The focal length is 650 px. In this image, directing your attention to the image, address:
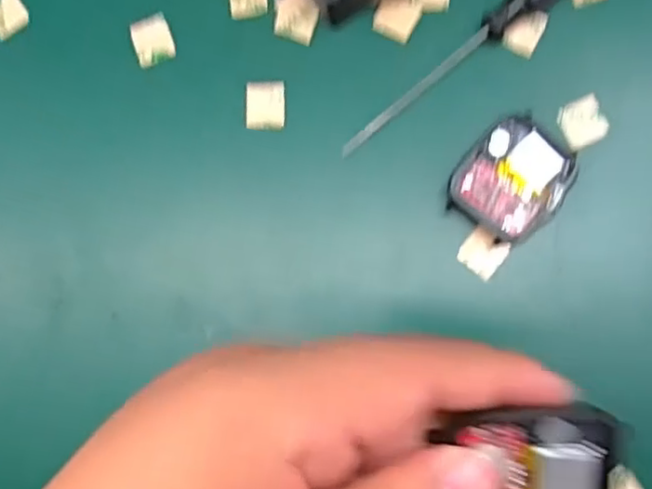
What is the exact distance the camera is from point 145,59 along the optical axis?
0.905 feet

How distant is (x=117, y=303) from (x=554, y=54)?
0.662 ft

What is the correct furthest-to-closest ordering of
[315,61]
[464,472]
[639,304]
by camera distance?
[315,61], [639,304], [464,472]

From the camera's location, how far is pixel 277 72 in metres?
0.27

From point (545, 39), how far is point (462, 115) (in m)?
0.05

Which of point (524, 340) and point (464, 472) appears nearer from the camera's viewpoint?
point (464, 472)

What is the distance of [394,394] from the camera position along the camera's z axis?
0.448ft

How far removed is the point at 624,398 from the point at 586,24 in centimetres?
14.9

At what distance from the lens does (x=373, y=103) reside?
261 millimetres

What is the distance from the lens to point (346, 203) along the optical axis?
0.854 ft

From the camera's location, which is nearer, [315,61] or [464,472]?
[464,472]

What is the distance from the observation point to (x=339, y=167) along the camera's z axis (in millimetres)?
261

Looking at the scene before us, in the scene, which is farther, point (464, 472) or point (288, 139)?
point (288, 139)

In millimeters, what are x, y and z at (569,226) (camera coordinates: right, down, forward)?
(95, -7, 248)

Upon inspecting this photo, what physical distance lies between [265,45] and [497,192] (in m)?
0.11

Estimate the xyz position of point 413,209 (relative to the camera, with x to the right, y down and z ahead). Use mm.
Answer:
(35, -14, 256)

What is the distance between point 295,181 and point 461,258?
73mm

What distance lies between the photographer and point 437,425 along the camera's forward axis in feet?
0.51

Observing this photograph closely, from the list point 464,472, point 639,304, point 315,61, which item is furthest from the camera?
point 315,61

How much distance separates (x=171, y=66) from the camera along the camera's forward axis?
0.28 meters

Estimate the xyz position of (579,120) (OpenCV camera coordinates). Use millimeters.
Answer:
(100, -49, 251)

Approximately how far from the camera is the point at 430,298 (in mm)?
251

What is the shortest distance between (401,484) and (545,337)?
0.13m
